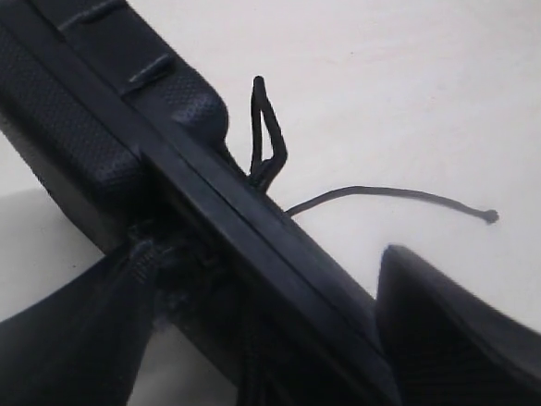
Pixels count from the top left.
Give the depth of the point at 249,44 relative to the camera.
46.0cm

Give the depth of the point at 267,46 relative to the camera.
46.8cm

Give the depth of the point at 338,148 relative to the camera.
44.9cm

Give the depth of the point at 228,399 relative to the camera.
32.9cm

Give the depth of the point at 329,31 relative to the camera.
51.1cm

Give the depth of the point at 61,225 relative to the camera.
33.0cm

